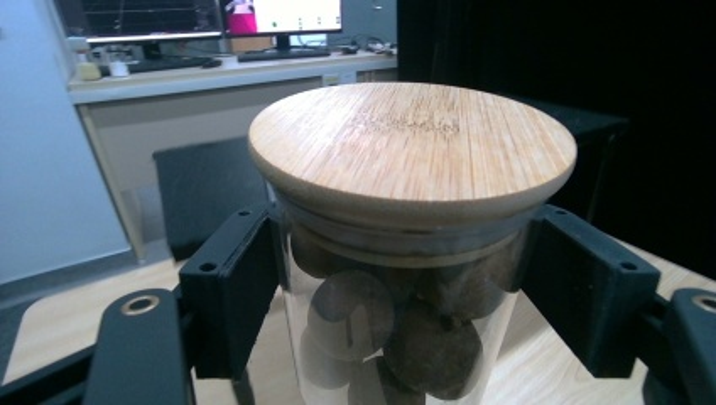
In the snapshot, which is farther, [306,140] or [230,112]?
[230,112]

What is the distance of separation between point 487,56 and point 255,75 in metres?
0.971

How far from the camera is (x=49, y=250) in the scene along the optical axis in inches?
54.73

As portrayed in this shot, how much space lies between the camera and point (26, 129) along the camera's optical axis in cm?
122.7

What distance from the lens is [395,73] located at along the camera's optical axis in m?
1.863

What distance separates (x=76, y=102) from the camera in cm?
126.1

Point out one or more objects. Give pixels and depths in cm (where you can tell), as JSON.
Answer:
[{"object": "round bamboo lid", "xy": [412, 139], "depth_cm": 7.4}, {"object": "clear glass jar", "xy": [395, 329]}]

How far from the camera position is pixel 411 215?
57mm

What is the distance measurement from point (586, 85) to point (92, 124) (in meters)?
1.745

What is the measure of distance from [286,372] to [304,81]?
4.786ft

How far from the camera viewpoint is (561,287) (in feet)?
0.280

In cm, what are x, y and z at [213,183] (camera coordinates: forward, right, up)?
(32.6, -12.9, 1.8)

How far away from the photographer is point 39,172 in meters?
1.289

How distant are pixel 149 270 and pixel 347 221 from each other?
1.872 ft

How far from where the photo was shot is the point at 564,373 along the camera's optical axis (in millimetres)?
364

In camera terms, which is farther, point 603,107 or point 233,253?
point 603,107

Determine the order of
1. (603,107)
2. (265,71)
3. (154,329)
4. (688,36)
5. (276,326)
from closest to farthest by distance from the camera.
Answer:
1. (154,329)
2. (276,326)
3. (688,36)
4. (603,107)
5. (265,71)

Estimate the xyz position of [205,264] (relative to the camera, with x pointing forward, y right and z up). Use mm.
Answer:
(73, -30, -12)
